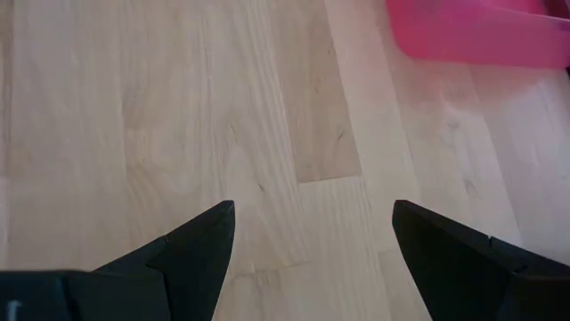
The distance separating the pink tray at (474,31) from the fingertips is 180mm.
